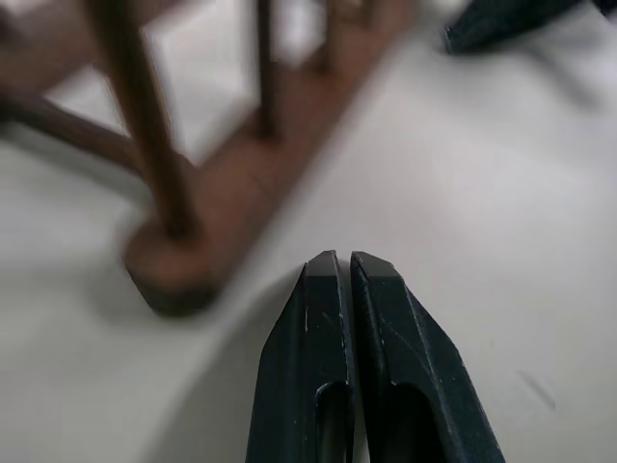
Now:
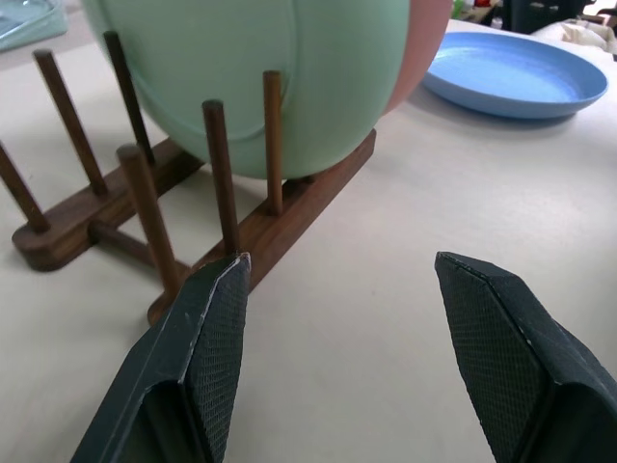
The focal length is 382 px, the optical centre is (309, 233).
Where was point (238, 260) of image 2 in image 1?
on the gripper
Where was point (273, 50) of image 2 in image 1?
out of view
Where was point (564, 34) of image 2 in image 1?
out of view
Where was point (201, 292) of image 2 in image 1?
on the gripper
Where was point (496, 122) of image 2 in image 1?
out of view
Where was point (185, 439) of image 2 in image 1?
on the gripper
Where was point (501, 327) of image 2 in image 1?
on the gripper
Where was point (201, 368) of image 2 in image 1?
on the gripper
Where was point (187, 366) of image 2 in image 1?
on the gripper
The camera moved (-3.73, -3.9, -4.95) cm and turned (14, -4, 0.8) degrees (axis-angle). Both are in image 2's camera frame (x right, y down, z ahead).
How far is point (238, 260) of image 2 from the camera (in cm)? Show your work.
Match in image 1: it moves with the camera, so can't triangulate
Depth by eye ~ 9.8 cm
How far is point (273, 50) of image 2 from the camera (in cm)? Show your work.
Match in image 1: out of view, so can't triangulate
Depth by eye ~ 15.6 cm
